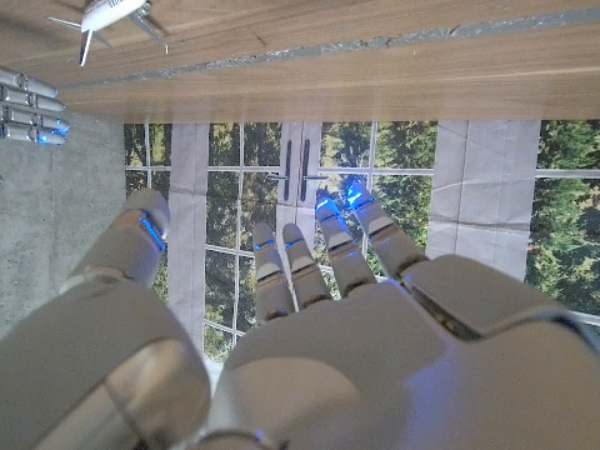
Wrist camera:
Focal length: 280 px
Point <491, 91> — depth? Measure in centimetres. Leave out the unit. 35.4
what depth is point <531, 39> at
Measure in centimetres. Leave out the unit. 24.4
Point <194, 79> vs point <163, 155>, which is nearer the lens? point <194, 79>
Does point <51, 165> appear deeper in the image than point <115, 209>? no
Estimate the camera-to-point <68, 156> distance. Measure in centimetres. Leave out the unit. 79.5
